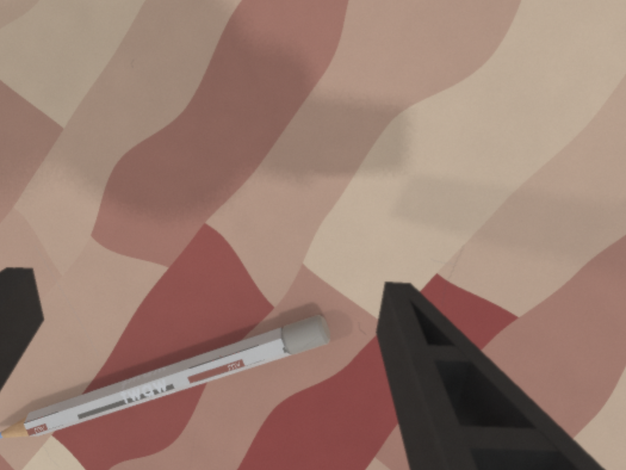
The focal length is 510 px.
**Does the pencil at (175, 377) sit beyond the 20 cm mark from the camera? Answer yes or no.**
no

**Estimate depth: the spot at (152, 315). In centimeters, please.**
17 cm from the camera.

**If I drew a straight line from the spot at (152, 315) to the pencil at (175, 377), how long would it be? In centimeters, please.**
It comes to 2 cm.

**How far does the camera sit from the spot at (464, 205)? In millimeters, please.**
Roughly 148 mm from the viewpoint.

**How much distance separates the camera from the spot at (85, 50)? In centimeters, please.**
The depth is 16 cm.

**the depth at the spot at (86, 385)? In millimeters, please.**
The spot at (86, 385) sits about 175 mm away.

